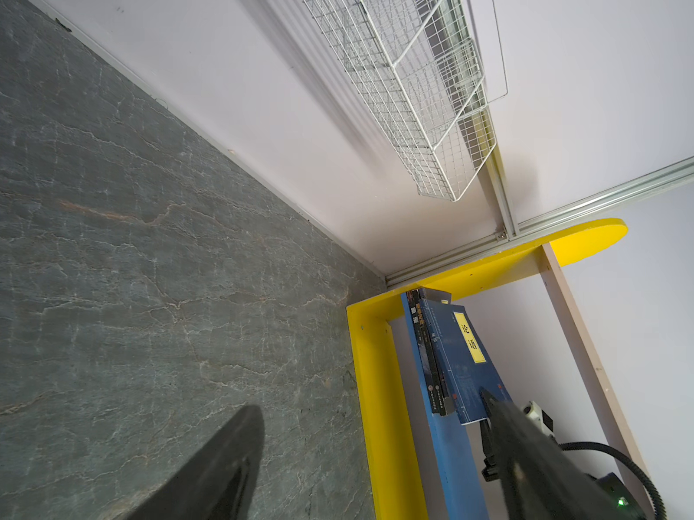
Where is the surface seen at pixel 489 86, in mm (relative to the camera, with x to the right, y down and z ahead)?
(217, -247, 422)

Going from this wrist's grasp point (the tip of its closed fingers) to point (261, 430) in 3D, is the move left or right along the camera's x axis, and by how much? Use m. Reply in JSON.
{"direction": "left", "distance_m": 0.036}

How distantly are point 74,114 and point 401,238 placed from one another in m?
0.64

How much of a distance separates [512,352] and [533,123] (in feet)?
1.56

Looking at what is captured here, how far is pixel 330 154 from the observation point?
55.3 centimetres

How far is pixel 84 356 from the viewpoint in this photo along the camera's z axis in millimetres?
271

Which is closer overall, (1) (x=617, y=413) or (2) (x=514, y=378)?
(1) (x=617, y=413)

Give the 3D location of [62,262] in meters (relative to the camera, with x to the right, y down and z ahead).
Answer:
(-0.248, 0.002, 0.281)

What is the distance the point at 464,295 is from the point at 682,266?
1.498 ft

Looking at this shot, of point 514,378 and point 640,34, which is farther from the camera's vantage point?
point 514,378

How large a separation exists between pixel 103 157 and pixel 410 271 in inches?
29.61

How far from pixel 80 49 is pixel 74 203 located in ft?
0.61

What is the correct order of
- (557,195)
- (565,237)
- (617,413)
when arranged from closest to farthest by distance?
(617,413) → (565,237) → (557,195)

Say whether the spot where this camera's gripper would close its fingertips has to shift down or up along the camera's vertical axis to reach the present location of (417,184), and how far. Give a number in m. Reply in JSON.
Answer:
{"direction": "up", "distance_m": 0.157}

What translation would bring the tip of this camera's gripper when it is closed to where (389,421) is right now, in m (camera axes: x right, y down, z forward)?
(0.088, 0.279, 0.539)

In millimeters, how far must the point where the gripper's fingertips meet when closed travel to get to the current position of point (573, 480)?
54

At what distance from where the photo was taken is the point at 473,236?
2.669 feet

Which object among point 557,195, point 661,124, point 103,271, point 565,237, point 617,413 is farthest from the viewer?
point 557,195

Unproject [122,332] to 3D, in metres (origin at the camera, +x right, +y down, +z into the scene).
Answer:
(-0.211, 0.064, 0.299)

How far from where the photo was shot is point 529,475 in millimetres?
64

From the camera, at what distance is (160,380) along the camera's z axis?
0.31m

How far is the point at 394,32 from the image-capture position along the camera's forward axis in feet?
1.27

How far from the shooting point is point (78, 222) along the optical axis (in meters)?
0.30

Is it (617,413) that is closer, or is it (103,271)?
(103,271)

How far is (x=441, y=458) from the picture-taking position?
47.8 cm

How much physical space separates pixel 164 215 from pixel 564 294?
577mm

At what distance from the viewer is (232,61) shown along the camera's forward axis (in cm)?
41.7
